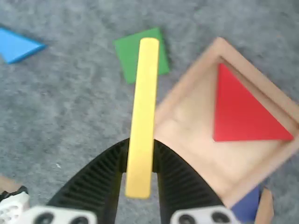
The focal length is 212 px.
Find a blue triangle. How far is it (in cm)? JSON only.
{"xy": [19, 46], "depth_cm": 17.4}
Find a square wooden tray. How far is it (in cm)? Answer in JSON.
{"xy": [187, 117], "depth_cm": 19.6}
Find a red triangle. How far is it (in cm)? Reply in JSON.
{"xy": [247, 117], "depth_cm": 19.0}
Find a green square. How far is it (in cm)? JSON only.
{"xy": [128, 56], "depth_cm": 17.4}
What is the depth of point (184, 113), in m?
0.20
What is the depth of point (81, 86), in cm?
19.3
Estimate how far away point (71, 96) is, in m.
0.20
